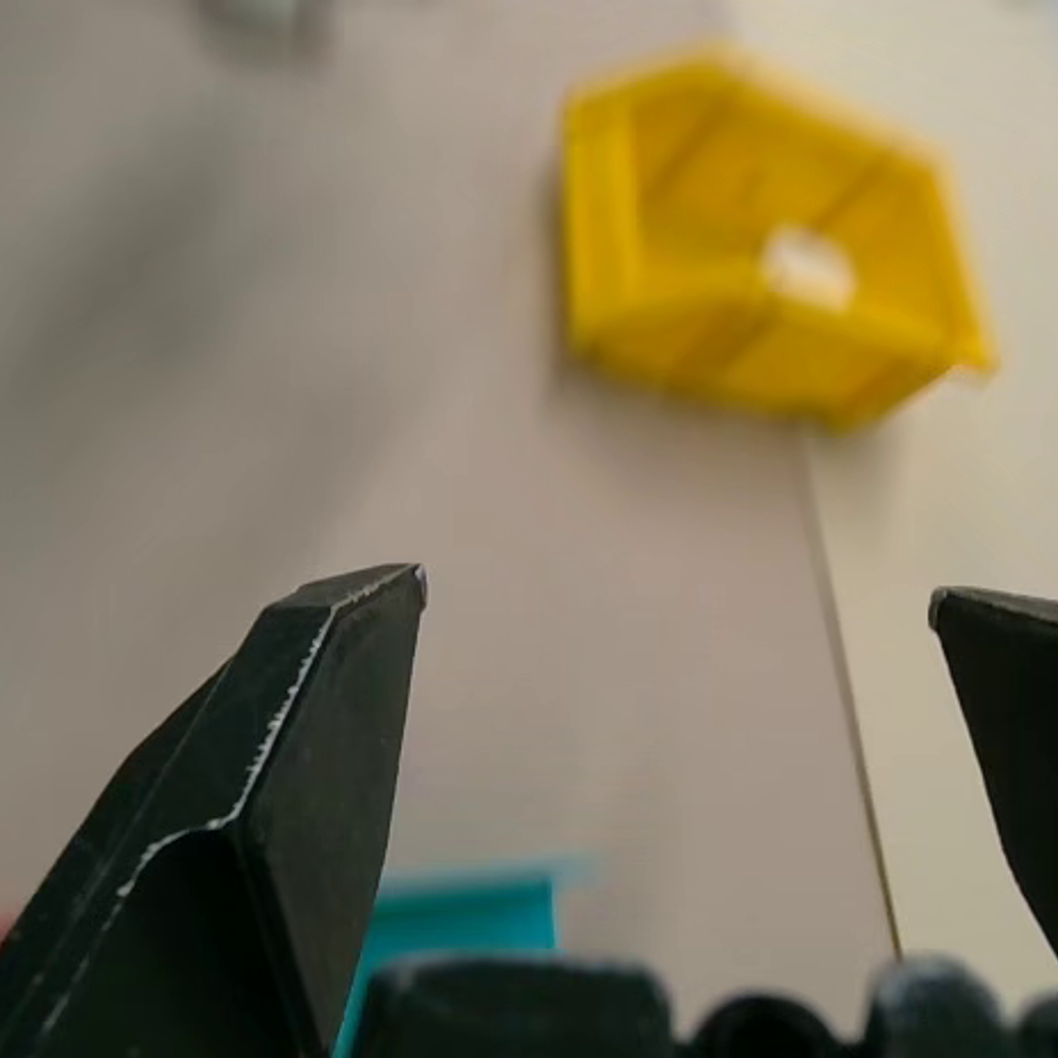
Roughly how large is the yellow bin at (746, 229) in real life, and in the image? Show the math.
Real size ~ 14.5 cm
Opposite edges: (699, 58), (799, 416)
Size in pixels = sqrt((799 - 699)**2 + (416 - 58)**2) = 372 px
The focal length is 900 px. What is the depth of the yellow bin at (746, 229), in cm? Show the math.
Depth = focal length * real size / size in pixels = 900 * 14.5 / 372 = 35.1 cm
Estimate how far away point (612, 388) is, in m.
0.346
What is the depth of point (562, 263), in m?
0.358
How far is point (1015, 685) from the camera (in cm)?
8.3
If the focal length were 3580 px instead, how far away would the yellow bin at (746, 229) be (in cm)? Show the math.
Depth = focal length * real size / size in pixels = 3580 * 14.5 / 372 = 139.5 cm
